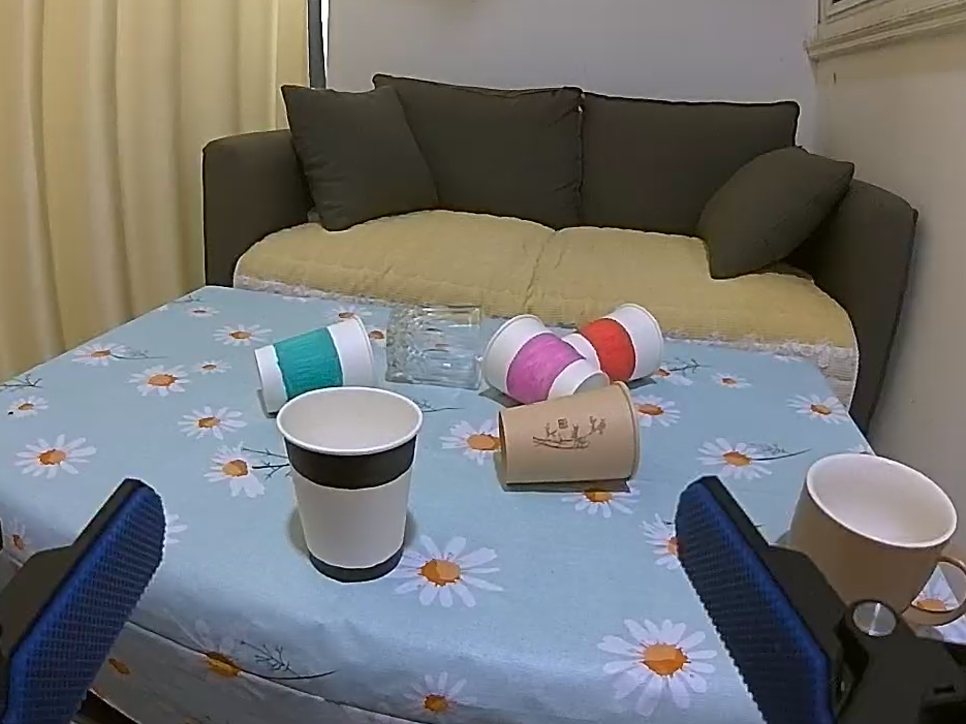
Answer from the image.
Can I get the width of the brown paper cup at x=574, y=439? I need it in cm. 5.8 cm.
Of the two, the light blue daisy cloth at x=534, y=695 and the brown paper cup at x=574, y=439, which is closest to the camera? The light blue daisy cloth.
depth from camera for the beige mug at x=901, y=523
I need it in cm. 27.0 cm.
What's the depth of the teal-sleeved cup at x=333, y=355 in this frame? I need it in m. 0.508 m.
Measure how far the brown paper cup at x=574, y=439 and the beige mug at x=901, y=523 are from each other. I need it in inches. 8.7 in.
